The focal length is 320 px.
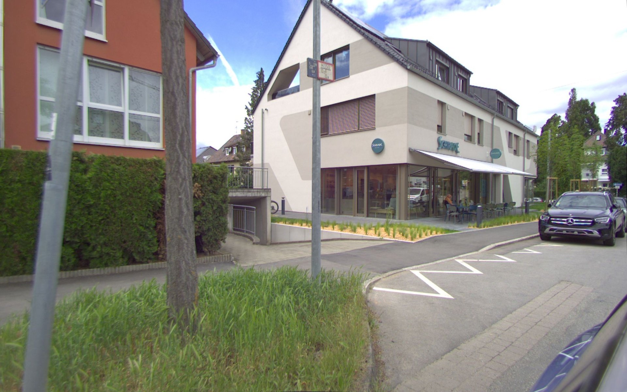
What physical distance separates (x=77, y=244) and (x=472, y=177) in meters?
22.2

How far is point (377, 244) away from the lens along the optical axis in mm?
9379

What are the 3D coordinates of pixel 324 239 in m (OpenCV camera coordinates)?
(0.60, 1.77, 12.60)

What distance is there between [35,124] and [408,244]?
10.1m

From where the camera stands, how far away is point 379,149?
16.2 m

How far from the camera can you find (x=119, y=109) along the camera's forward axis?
9218mm

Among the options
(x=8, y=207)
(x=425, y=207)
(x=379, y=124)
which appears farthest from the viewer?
(x=425, y=207)

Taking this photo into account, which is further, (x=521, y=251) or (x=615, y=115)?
(x=615, y=115)

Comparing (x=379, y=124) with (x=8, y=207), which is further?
(x=379, y=124)

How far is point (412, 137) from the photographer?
607 inches

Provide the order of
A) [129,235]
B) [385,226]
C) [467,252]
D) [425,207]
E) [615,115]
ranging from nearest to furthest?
1. [129,235]
2. [467,252]
3. [385,226]
4. [425,207]
5. [615,115]

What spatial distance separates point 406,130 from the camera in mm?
15202

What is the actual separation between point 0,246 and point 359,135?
48.8 feet

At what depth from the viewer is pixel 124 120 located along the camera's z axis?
9.23 meters

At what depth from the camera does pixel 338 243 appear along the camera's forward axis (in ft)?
34.0

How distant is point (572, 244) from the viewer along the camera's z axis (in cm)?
967

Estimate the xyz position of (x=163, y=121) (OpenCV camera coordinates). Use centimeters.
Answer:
(-445, -208, 993)

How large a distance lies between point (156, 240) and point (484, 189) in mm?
22442

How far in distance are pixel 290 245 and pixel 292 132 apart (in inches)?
436

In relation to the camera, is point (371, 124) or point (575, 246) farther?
point (371, 124)

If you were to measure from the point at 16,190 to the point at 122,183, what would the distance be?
1301 mm

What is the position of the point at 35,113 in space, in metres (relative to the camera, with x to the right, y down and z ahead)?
(-6.65, -1.83, 7.87)

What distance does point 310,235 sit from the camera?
525 inches
